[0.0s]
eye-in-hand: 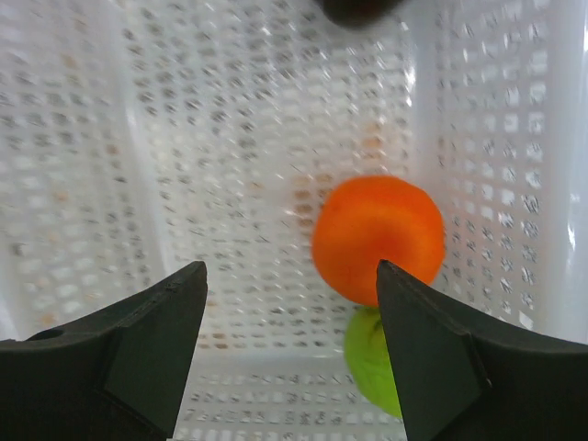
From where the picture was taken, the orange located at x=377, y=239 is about 18 centimetres away.
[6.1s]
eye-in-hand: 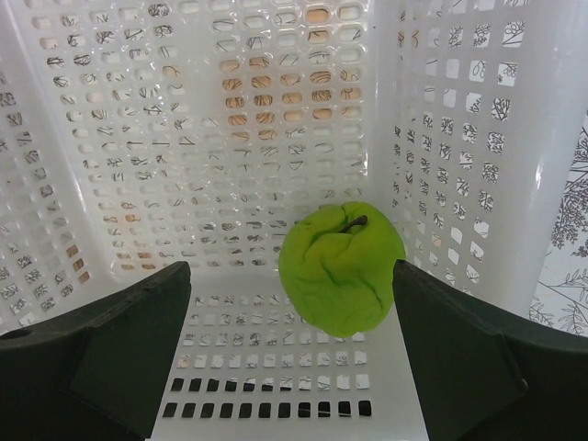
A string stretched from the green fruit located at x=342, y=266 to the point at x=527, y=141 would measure 9 centimetres.
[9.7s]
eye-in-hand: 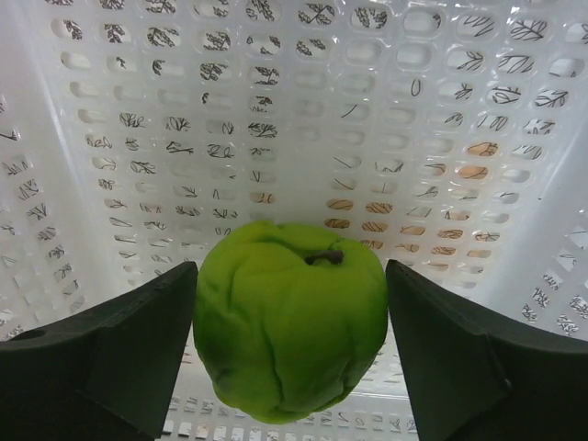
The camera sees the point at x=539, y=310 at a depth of 15 centimetres.
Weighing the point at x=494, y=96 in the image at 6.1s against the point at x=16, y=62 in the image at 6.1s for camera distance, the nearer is the point at x=494, y=96 in the image at 6.1s.
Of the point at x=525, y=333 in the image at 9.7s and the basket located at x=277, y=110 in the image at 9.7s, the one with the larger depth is the basket located at x=277, y=110 in the image at 9.7s.
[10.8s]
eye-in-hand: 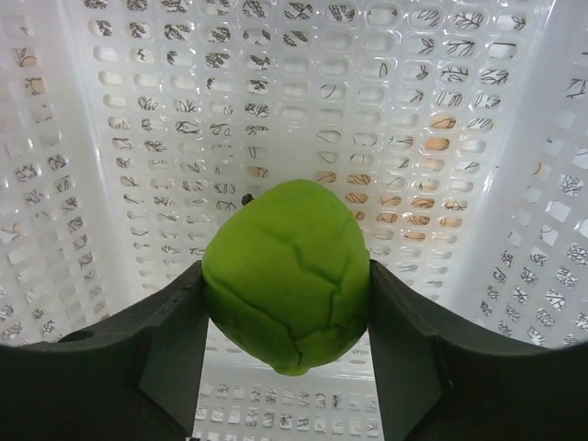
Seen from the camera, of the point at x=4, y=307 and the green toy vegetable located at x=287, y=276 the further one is the point at x=4, y=307.
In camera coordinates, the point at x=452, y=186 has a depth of 17 centimetres.
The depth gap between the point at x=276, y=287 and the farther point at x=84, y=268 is 6 centimetres.
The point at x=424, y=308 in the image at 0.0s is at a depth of 10 centimetres.
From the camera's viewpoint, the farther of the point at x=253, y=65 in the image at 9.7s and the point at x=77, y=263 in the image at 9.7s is the point at x=77, y=263 in the image at 9.7s.
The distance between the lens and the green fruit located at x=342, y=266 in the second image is 17 centimetres.
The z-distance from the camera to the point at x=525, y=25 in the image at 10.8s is 13 centimetres.
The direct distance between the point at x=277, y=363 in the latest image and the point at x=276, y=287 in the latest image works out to 3 centimetres.
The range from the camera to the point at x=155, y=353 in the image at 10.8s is 8 centimetres.
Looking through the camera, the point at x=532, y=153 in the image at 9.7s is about 13 centimetres away.
